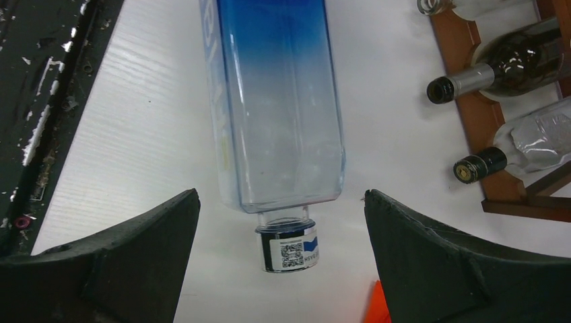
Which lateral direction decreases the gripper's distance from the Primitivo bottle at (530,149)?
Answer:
Right
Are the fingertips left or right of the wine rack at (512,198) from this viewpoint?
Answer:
Left
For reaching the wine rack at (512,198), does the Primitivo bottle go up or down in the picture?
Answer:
Down
